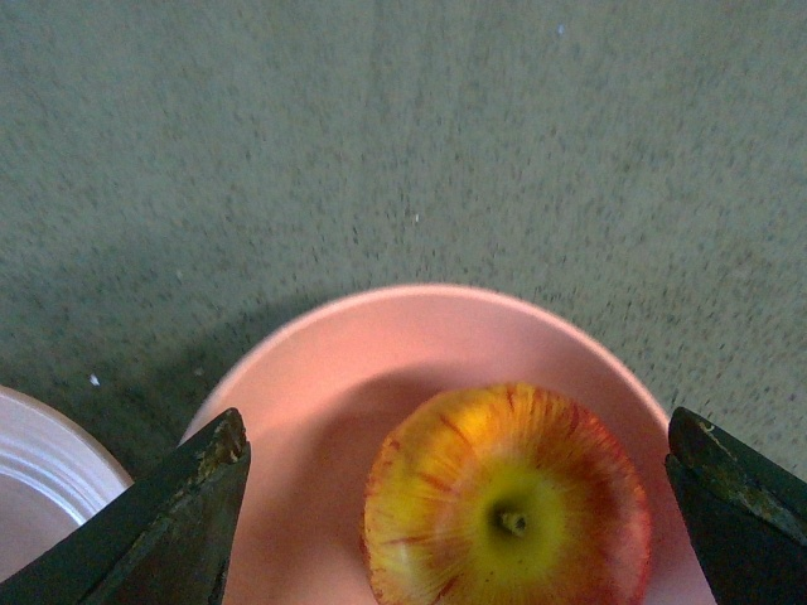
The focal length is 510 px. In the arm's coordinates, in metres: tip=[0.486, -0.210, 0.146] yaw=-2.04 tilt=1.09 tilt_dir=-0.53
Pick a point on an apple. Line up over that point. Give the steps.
Apple: at (507, 498)
Going straight down, the gripper lands at: (431, 441)
Offset right in the picture ≈ 0.018 m
Offset up in the picture ≈ -0.012 m
Picture right, in the arm's axes = (cos(yaw), sin(yaw)) = (cos(-2.04), sin(-2.04)) = (-0.452, -0.892)
Picture up, in the arm's axes = (-sin(yaw), cos(yaw)) = (0.892, -0.452)
Move = offset right × picture right + offset up × picture up = 0.018 × (-0.452, -0.892) + (-0.012) × (0.892, -0.452) = (-0.019, -0.011) m
New position = tip + move = (0.486, -0.210) + (-0.019, -0.011) = (0.467, -0.221) m
Length of the move = √((-0.019)² + (-0.011)²) = 0.022 m
Already lined up (within 0.02 m)? 0.022 ≥ 0.02, so no
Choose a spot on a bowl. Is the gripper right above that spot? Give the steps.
Bowl: at (317, 392)
Going straight down, the gripper lands at: (431, 441)
Offset right in the picture ≈ -0.028 m
Offset up in the picture ≈ 0.022 m
Picture right, in the arm's axes = (cos(yaw), sin(yaw)) = (cos(-2.04), sin(-2.04)) = (-0.452, -0.892)
Picture up, in the arm's axes = (-sin(yaw), cos(yaw)) = (0.892, -0.452)
Move = offset right × picture right + offset up × picture up = -0.028 × (-0.452, -0.892) + 0.022 × (0.892, -0.452) = (0.032, 0.015) m
New position = tip + move = (0.486, -0.210) + (0.032, 0.015) = (0.518, -0.195) m
Length of the move = √(0.032² + 0.015²) = 0.035 m
Lined up (within 0.02 m)? 0.035 ≥ 0.02, so no
